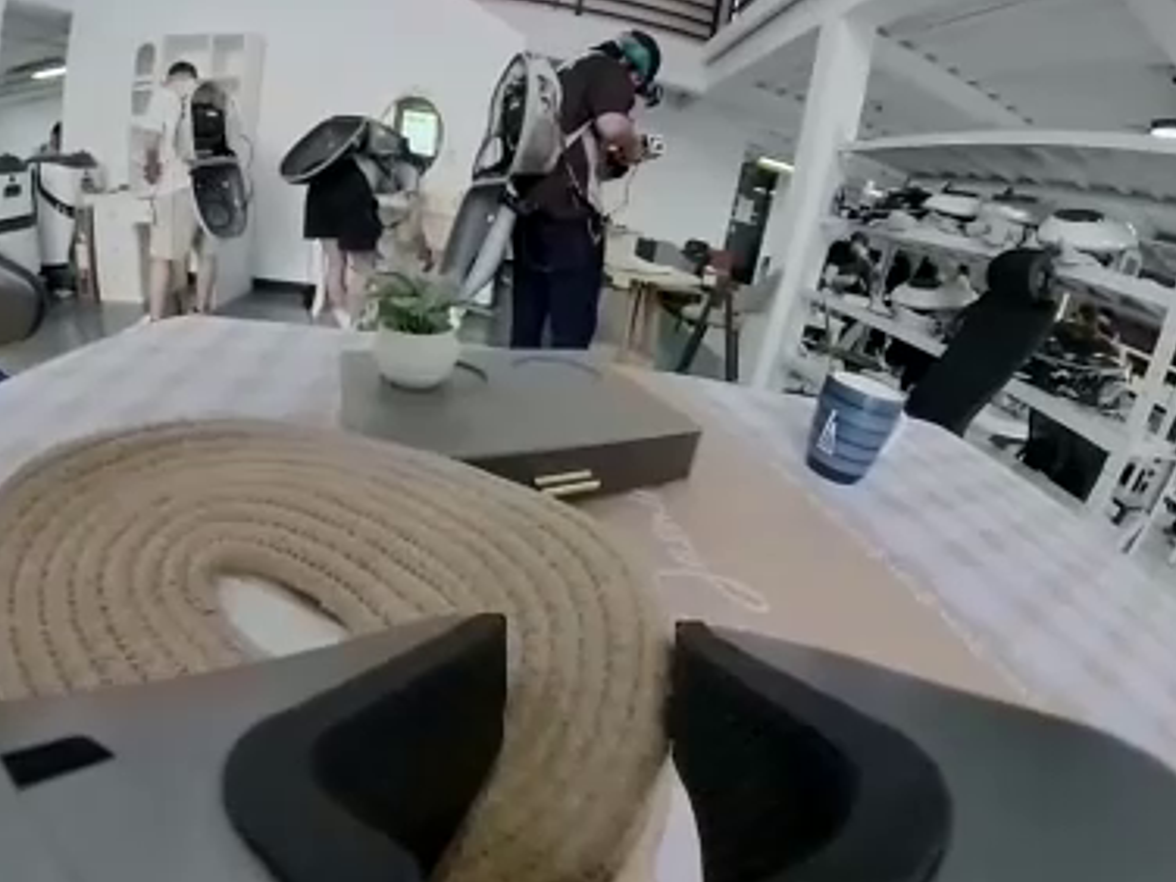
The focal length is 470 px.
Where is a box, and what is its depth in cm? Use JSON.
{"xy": [523, 423], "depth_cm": 30.4}
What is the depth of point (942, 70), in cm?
262.1
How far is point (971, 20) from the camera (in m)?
1.918
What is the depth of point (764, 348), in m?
2.796
